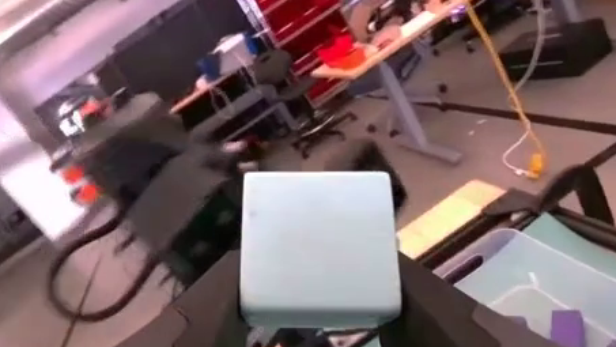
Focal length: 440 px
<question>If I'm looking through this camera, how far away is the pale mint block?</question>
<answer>0.08m</answer>
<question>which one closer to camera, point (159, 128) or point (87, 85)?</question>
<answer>point (159, 128)</answer>
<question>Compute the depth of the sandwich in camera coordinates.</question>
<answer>I can't spot any sandwich.</answer>
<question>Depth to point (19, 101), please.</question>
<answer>3.86m</answer>
